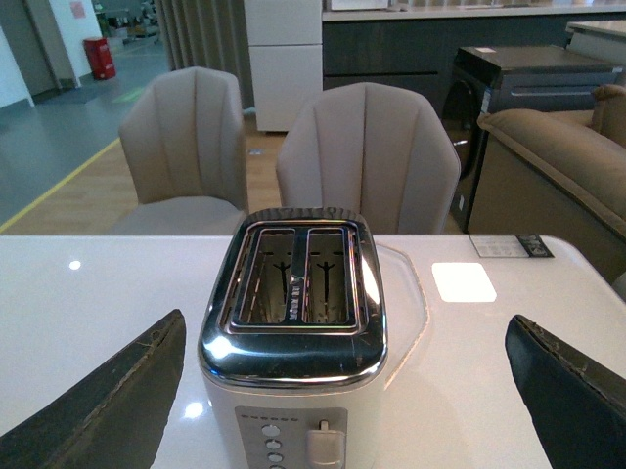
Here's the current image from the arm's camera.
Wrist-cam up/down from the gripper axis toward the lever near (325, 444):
down
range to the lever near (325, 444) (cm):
29.8
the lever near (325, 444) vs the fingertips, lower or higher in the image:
lower
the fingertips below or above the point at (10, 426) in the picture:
above
